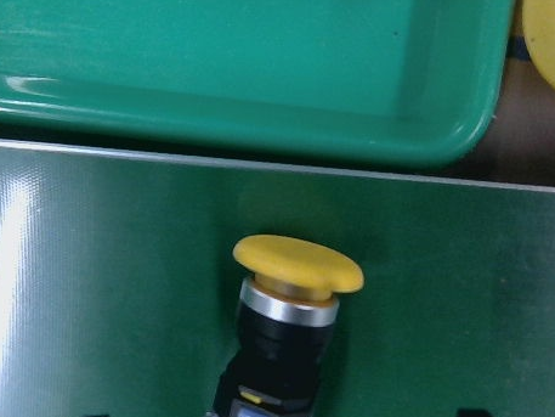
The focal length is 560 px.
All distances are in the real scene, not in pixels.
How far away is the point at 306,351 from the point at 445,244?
2.30 inches

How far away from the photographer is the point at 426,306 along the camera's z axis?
0.626ft

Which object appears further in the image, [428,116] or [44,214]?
[428,116]

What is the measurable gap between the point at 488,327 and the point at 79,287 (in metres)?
0.137

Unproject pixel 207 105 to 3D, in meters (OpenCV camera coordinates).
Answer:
(-0.029, -0.043, 0.234)

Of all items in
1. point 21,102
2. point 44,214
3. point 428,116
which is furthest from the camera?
point 428,116

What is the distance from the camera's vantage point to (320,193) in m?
0.183

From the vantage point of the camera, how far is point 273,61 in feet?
0.796

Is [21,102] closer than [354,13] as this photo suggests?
Yes

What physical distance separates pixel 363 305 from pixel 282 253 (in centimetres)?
3.7

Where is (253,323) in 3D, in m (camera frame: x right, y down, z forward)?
(-0.007, 0.035, 0.170)

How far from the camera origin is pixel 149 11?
0.237 metres

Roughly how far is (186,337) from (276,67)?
121 millimetres

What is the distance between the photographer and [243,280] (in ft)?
0.609

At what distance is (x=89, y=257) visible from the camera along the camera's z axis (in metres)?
0.182

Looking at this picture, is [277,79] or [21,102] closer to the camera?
[21,102]

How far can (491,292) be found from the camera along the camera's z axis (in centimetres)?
19.1

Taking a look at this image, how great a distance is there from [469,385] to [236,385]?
83 millimetres

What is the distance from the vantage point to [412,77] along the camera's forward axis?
0.246m

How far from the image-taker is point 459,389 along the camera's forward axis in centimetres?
19.6

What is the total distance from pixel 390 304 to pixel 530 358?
0.168ft

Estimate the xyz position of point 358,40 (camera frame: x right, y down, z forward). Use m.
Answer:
(0.034, -0.071, 0.244)

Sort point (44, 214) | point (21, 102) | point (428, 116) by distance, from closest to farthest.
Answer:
point (44, 214)
point (21, 102)
point (428, 116)
